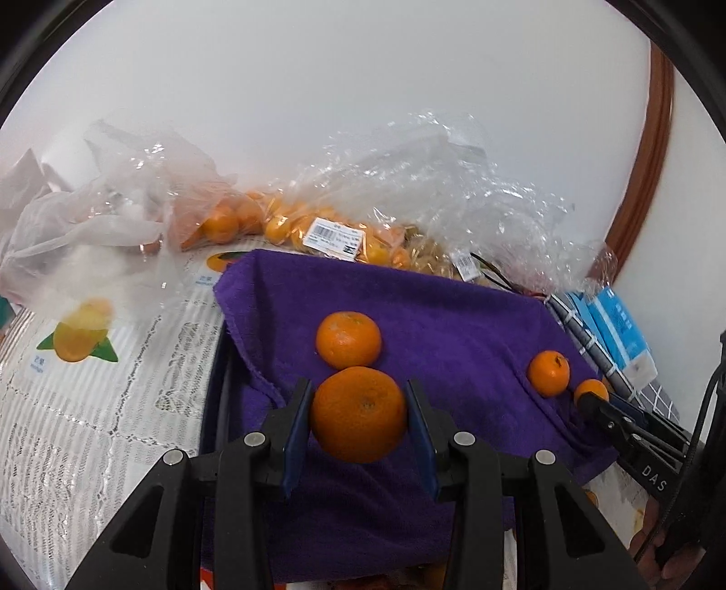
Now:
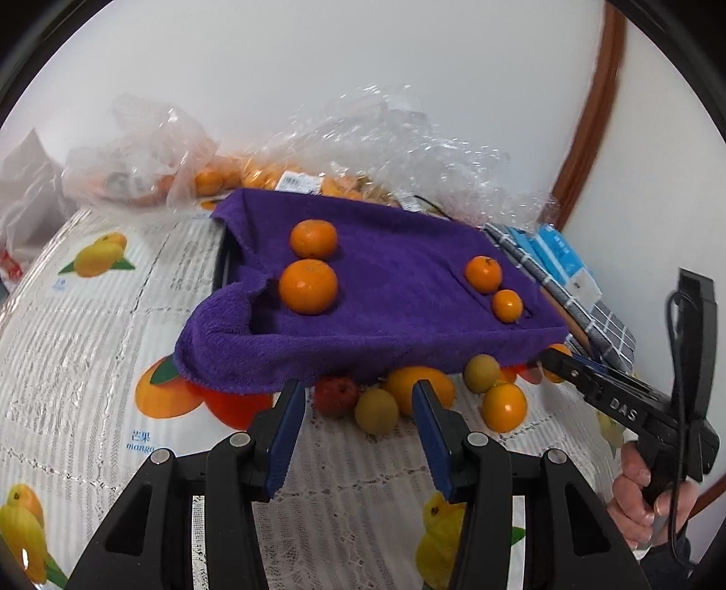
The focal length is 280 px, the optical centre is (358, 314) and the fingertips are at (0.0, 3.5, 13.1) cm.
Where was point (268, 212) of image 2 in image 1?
[290, 286]
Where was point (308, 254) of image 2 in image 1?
[341, 366]
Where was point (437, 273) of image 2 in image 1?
[497, 374]
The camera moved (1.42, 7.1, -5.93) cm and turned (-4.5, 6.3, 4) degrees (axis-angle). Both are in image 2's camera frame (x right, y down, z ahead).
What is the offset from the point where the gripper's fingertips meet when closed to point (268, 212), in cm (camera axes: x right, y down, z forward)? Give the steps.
Match in image 1: (290, 286)
Lens distortion: too large to triangulate
Depth ≈ 26.0 cm
Right of the camera ≈ -9.1 cm
Down from the camera ≈ -10.4 cm
Offset = (right, down, depth) - fingertips = (-9.1, -10.4, 26.0) - (0.0, 3.5, 13.1) = (-9.1, -13.9, 12.9) cm
Between the fingers? no
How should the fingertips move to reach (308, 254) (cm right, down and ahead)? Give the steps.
Match in image 1: (341, 366)
Lens distortion: small
Corrected for the turn = (341, 366) rotated by (4.5, -6.3, -4) degrees = (313, 346)
Disparity in y = 346 - 254 = 92 px
Pixels from centre = 346 - 314 = 32 px
Depth = (focal length · move down - pixels from centre · move ahead) / disparity = (280 · 7.1 - 32 · (-5.93)) / 92 = (1988 - (-189.76)) / 92 = 2177.76 / 92 = 23.7 cm
Right of the camera ≈ -4.4 cm
Down from the camera ≈ -5.3 cm
Offset = (right, down, depth) - fingertips = (-4.4, -5.3, 23.7) - (0.0, 3.5, 13.1) = (-4.4, -8.8, 10.6) cm
Between the fingers? no
